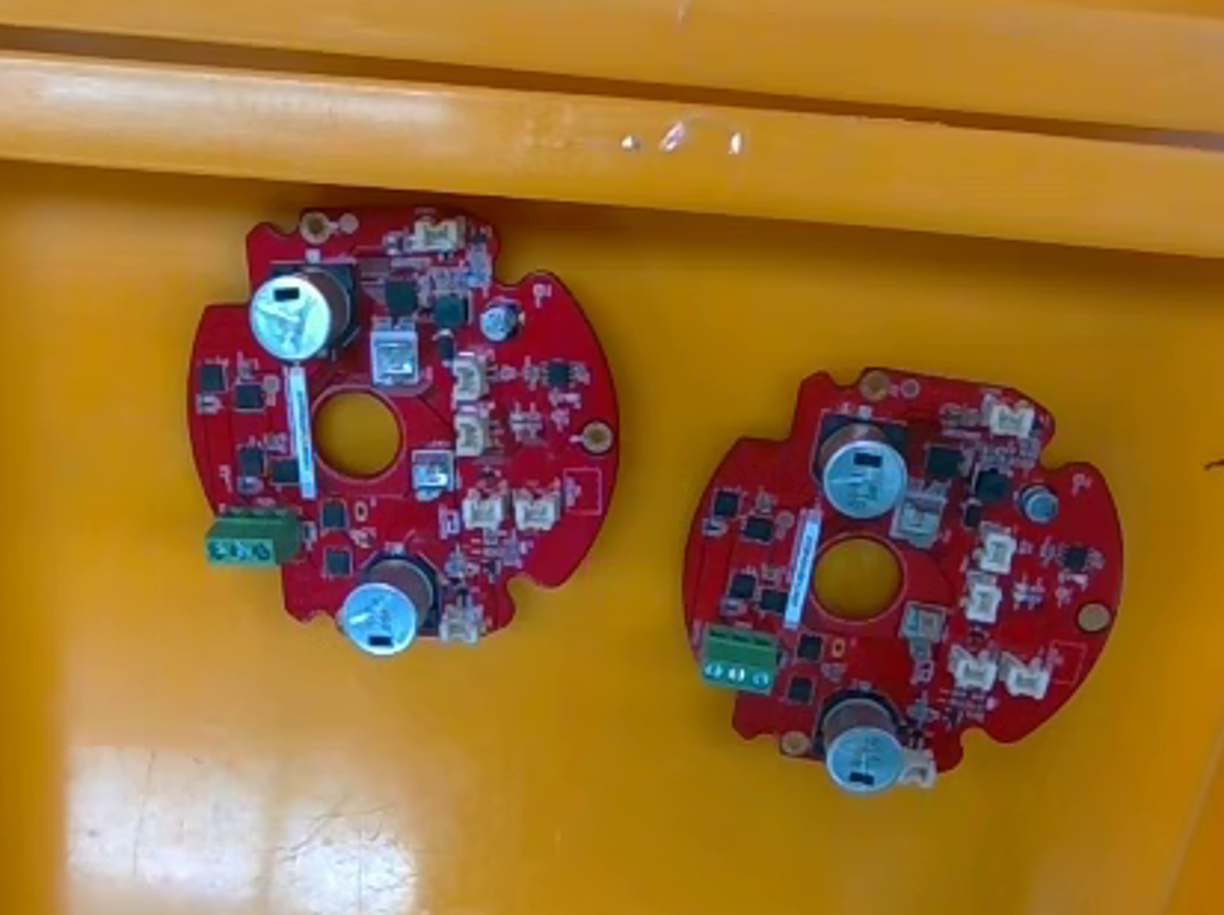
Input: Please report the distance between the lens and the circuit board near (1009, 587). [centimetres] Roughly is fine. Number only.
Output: 25
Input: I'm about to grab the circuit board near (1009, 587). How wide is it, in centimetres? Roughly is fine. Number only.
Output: 9
